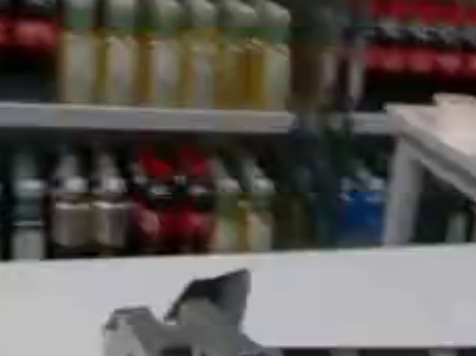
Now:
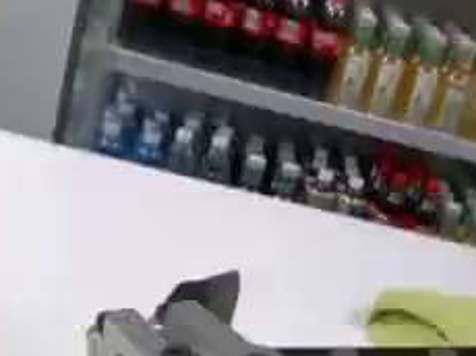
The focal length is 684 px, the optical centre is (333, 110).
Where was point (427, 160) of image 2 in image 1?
[195, 140]
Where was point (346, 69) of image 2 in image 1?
[69, 60]
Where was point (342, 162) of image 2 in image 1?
[93, 164]
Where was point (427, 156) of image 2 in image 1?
[194, 136]
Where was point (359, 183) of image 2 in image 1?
[116, 183]
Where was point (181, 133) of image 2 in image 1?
out of view
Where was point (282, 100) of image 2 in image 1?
out of view
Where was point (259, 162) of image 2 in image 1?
out of view
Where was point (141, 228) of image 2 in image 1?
out of view
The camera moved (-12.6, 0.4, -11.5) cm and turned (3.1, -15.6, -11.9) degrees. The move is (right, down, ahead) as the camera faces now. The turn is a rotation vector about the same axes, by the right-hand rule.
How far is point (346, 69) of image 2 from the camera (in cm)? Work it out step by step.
Match in image 1: (69, 60)
Lens distortion: small
Corrected for the turn = (69, 60) rotated by (-3.1, 15.6, 11.9) degrees = (277, 68)
Disparity in x = 277 - 346 = -69 px
Pixels from centre = 277 - 333 = -56 px
Depth = (focal length * move right - pixels from centre * move ahead) / disparity = (684 * (-12.6) - (-56) * (-11.5)) / (-69) = (-8618.4 - 644) / (-69) = -9262.4 / (-69) = 134.2 cm
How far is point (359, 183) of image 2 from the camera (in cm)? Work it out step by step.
Match in image 1: (116, 183)
Lens distortion: small
Corrected for the turn = (116, 183) rotated by (-3.1, 15.6, 11.9) degrees = (294, 190)
Disparity in x = 294 - 359 = -65 px
Pixels from centre = 294 - 333 = -39 px
Depth = (focal length * move right - pixels from centre * move ahead) / disparity = (684 * (-12.6) - (-39) * (-11.5)) / (-65) = (-8618.4 - 448.5) / (-65) = -9066.9 / (-65) = 139.5 cm
